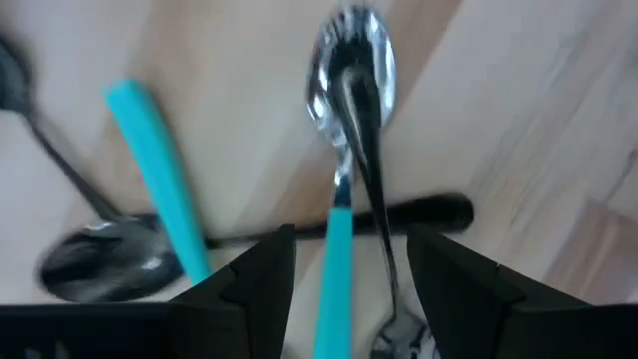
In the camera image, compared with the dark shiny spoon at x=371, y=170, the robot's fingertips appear lower.
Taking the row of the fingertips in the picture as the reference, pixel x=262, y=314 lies below it.
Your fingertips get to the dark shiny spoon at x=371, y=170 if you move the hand 1.2 centimetres right, 1.1 centimetres up and 4.1 centimetres forward.
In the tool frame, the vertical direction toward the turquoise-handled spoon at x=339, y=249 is down.
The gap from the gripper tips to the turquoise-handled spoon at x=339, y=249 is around 3.9 centimetres.
